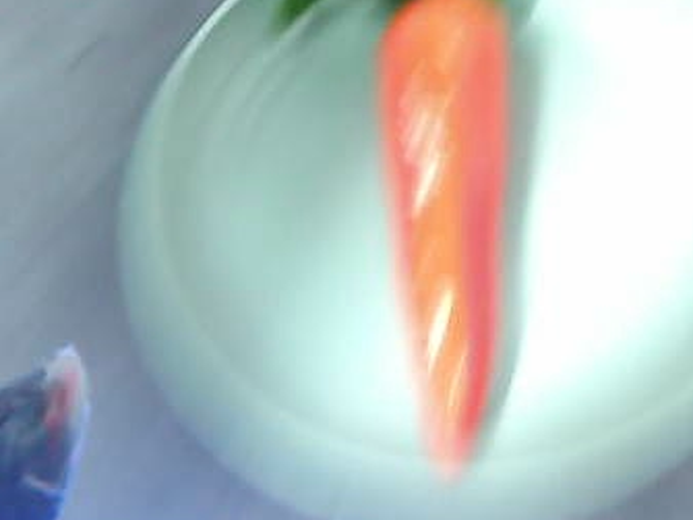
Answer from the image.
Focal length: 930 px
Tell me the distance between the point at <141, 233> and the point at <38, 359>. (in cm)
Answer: 5.2 cm
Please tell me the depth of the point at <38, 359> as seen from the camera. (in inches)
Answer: 12.5 in
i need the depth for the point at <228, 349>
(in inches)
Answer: 11.9 in
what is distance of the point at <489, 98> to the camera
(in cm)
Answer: 26.9 cm
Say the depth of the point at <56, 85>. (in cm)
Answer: 34.2 cm
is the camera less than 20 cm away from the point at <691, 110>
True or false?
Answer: false
